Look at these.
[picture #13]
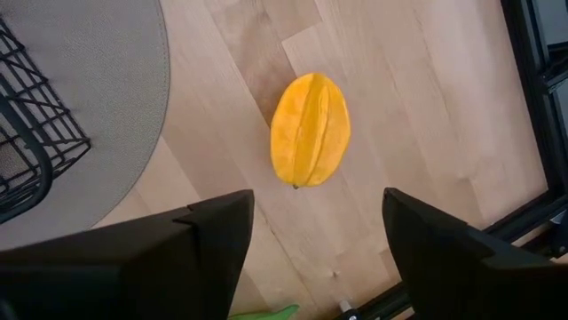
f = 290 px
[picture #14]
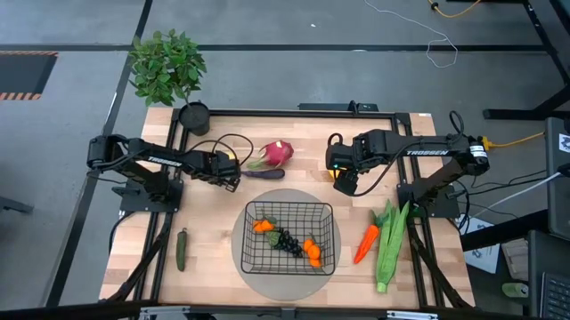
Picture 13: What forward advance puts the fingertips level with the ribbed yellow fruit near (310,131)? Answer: 13.6 centimeters
